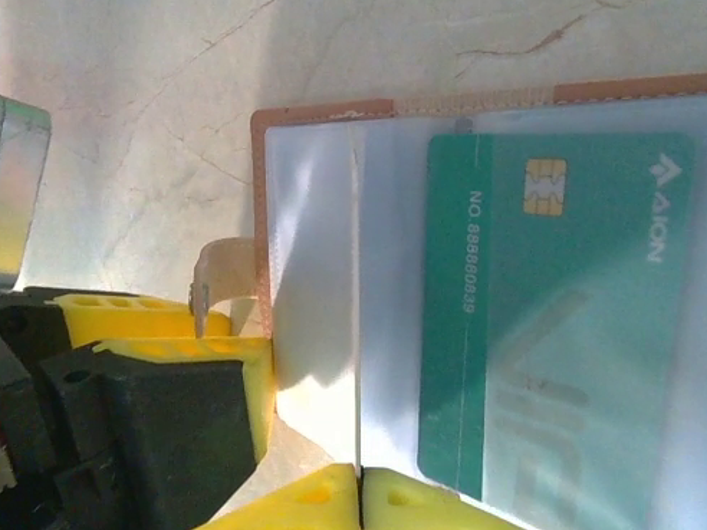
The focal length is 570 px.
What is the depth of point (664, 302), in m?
0.099
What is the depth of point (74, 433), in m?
0.131
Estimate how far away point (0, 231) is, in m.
0.125
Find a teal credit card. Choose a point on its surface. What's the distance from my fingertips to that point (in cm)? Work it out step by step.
Where the fingertips would meet: at (360, 497), depth ≈ 9.3 cm
Teal credit card: at (556, 236), depth ≈ 11.1 cm
Ahead = object depth - fingertip depth = 11.1 - 9.3 = 1.8 cm
Right of the fingertips ≈ 3.9 cm
Down from the fingertips ≈ -4.5 cm
Distance = √(ahead² + right² + down²) = √(1.8² + 3.9² + (-4.5)²) = 6.2 cm
